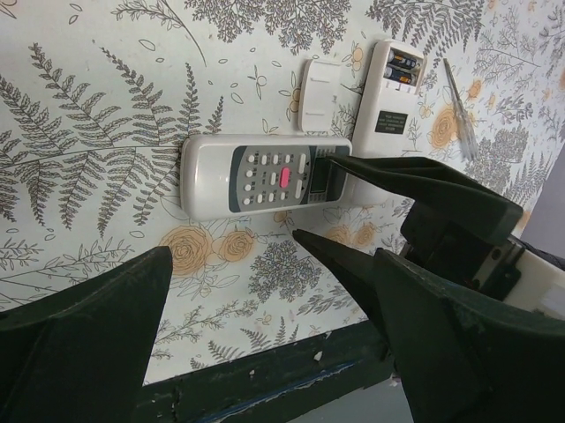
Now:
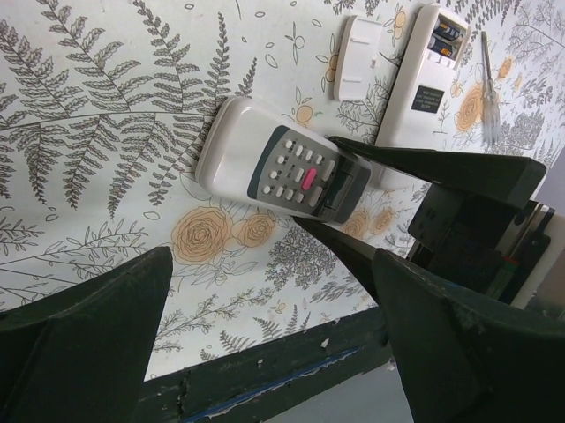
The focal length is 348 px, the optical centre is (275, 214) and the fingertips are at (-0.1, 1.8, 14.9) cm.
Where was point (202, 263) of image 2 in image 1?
[186, 277]
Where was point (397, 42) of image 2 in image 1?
[357, 74]
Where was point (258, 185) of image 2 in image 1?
[237, 200]
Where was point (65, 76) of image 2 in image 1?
[59, 121]
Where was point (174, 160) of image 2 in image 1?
[154, 186]
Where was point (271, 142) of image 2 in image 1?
[235, 163]
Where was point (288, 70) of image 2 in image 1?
[253, 105]
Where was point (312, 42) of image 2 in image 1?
[273, 80]
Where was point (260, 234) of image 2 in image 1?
[240, 250]
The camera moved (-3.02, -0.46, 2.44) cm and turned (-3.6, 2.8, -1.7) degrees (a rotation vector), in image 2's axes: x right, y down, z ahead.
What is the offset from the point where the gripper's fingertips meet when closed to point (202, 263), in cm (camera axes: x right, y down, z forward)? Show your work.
In image 1: (186, 277)
Lens distortion: small
Corrected for the turn = (186, 277) rotated by (3.6, -2.8, 1.7) degrees = (167, 252)
Parallax in x = 167 - 202 = -35 px
Pixels from centre = 167 - 275 = -108 px
Depth = (focal length * move right - pixels from centre * move ahead) / parallax = (348 * (-3.02) - (-108) * 2.44) / (-35) = (-1050.96 - (-263.52)) / (-35) = -787.44 / (-35) = 22.5 cm
Right of the camera = (x - centre x) * depth / focal length = (202 - 275) * 22.5 / 348 = -4.7 cm
Down from the camera = (y - centre y) * depth / focal length = (263 - 214) * 22.5 / 348 = 3.2 cm
From the fingertips = (right, down, depth) - fingertips = (-4.7, 3.2, 22.5) - (-0.1, 1.8, 14.9) = (-4.6, 1.4, 7.6) cm
Between the fingers? no
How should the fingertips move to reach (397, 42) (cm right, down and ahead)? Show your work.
In image 1: (357, 74)
Lens distortion: small
Corrected for the turn = (357, 74) rotated by (3.6, -2.8, 1.7) degrees = (346, 52)
Parallax in x = 346 - 397 = -51 px
Pixels from centre = 346 - 275 = 71 px
Depth = (focal length * move right - pixels from centre * move ahead) / parallax = (348 * (-3.02) - 71 * 2.44) / (-51) = (-1050.96 - 173.24) / (-51) = -1224.2 / (-51) = 24.0 cm
Right of the camera ≈ 8.5 cm
Down from the camera ≈ -12.1 cm
From the fingertips = (right, down, depth) - fingertips = (8.5, -12.1, 24.0) - (-0.1, 1.8, 14.9) = (8.6, -13.9, 9.1) cm
Between the fingers? no
